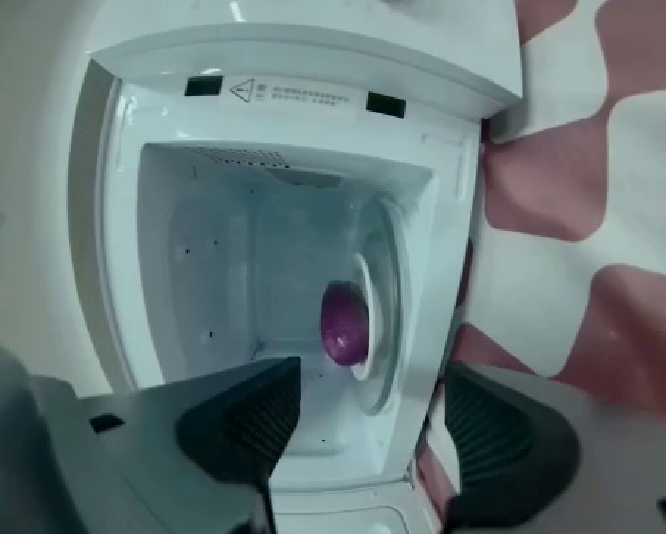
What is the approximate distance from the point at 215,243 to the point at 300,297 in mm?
179

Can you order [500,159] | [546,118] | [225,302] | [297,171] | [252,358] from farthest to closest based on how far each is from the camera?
[252,358] > [225,302] > [297,171] > [500,159] > [546,118]

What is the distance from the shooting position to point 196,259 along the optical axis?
0.751 feet

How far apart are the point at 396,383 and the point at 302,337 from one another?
0.27m

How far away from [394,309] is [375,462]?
0.19m

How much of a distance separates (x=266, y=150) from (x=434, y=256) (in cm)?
12.1

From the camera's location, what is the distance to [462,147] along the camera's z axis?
11.0cm

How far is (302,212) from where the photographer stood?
36.4 cm

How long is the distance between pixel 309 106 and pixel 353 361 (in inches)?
7.34

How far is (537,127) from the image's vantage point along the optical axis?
77mm

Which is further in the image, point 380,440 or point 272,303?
point 272,303

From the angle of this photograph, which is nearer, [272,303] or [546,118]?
[546,118]

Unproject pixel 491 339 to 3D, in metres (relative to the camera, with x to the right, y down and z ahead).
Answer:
(0.101, 0.049, 0.118)

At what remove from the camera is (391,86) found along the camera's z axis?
3.70 inches

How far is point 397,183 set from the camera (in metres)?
0.16

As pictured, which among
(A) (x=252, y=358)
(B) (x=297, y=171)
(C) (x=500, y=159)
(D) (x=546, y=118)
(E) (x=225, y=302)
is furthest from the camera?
(A) (x=252, y=358)

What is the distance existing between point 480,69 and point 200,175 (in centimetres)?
21.7

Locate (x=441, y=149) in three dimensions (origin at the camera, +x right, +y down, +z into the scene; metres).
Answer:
(0.062, -0.070, 0.110)

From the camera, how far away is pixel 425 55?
0.228ft

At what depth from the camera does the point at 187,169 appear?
15.6 cm

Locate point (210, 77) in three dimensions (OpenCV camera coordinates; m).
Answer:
(-0.073, -0.102, 0.095)

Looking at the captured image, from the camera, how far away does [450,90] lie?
3.42 inches

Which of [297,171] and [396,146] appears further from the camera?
[297,171]
